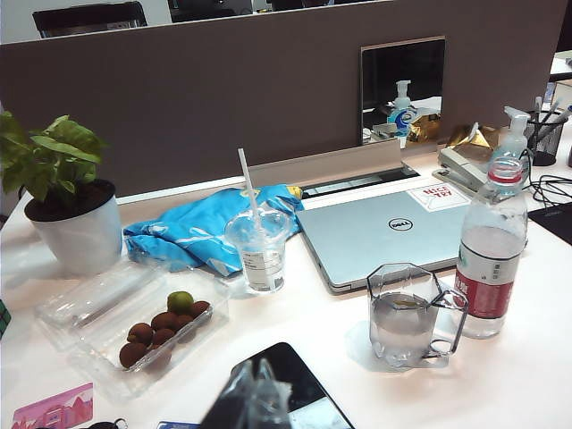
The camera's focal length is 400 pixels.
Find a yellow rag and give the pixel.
I'd need a view that shows the yellow rag, and this one doesn't.
So is the point at (201,90) further from the camera than 350 mm, would you say? (yes/no)
yes
Point to the closed silver laptop.
(384,228)
How far does the point at (334,34) lie from the point of view of this shot? Tell me briefly.
That's 829 mm.
